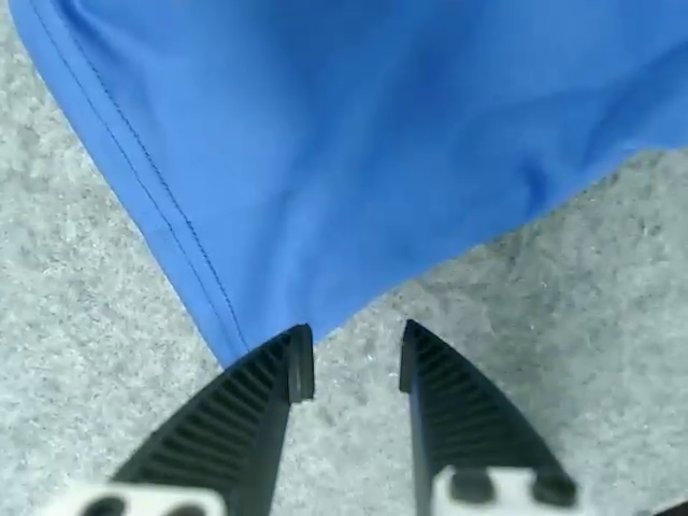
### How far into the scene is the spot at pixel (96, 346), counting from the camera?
0.217 metres.

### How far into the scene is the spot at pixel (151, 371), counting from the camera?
0.222 metres.

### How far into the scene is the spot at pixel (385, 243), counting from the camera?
0.200 metres.

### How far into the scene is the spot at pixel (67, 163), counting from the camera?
0.187 metres.

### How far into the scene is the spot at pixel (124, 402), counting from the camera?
0.229 metres.

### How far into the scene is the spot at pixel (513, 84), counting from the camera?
0.177 metres.

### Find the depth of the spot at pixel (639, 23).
0.169 metres.

